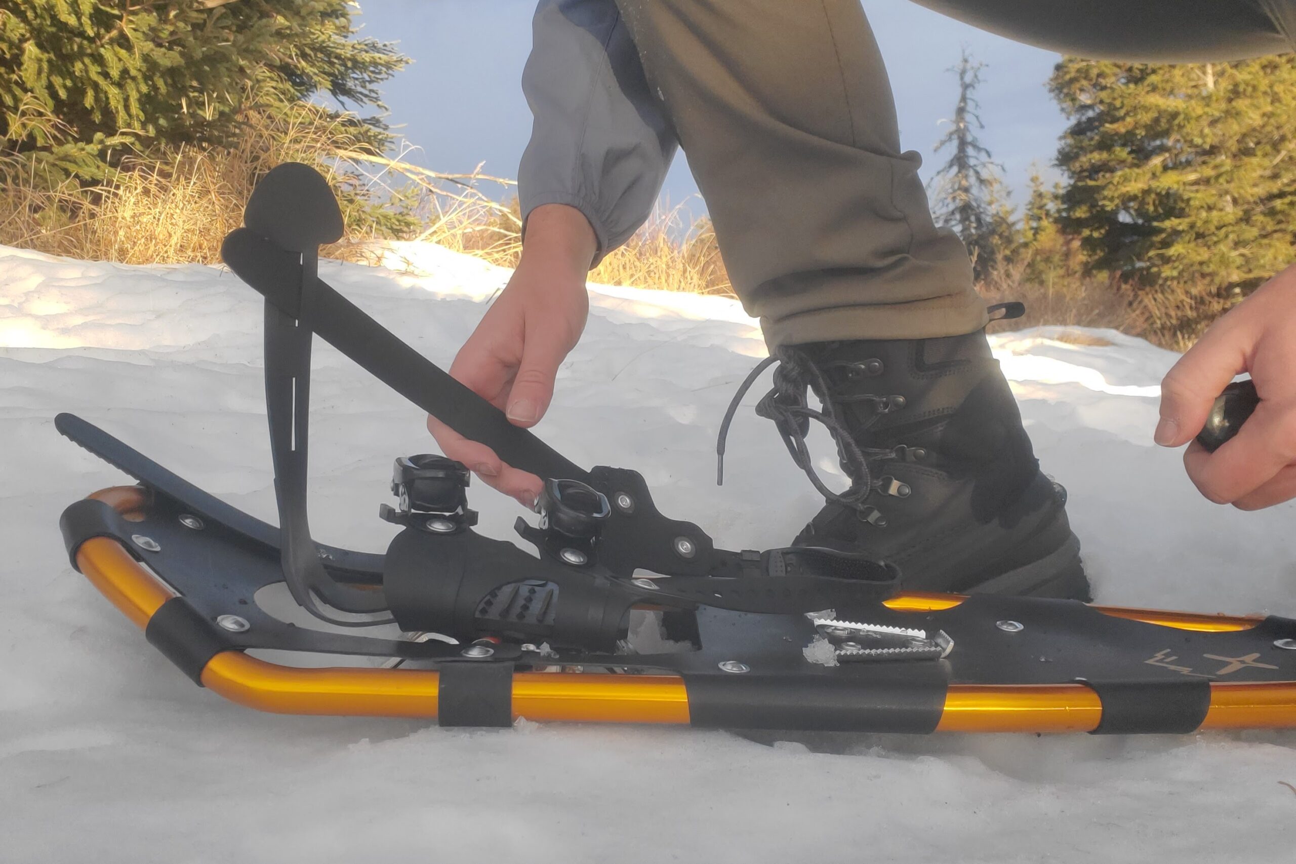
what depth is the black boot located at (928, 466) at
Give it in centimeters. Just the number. 76.4
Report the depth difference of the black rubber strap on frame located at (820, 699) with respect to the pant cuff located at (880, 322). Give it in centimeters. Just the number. -18.7
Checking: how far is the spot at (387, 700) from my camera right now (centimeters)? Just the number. 54.8
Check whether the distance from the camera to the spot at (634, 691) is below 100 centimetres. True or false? true
